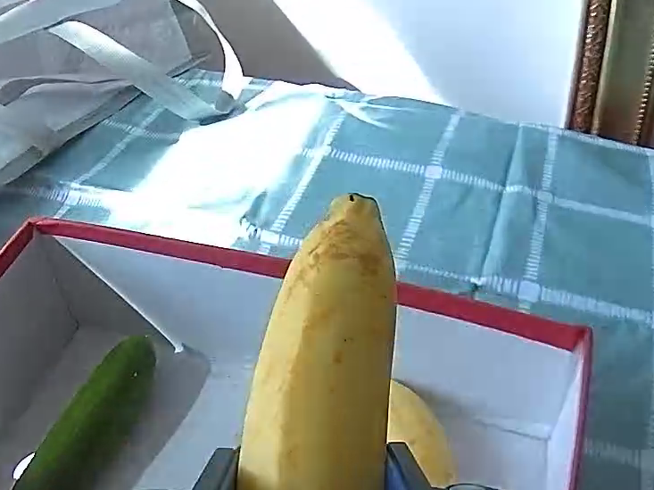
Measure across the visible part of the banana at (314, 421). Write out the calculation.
Actual size ≈ 2.7 cm
Opposite edges: (245, 421), (386, 421)
Size in pixels = 386 − 245 = 141 px
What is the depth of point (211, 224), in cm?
47.8
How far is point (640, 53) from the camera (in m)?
0.513
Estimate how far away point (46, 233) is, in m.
0.363
